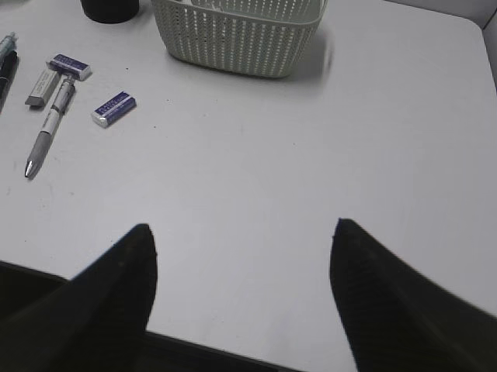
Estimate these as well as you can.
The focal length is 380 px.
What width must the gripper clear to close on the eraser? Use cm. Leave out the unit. 2.2
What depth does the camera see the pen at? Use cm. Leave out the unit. 40.8
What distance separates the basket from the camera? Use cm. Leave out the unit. 43.5
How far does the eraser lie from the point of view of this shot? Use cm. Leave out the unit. 42.8
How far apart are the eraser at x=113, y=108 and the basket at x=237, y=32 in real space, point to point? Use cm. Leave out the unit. 16.4
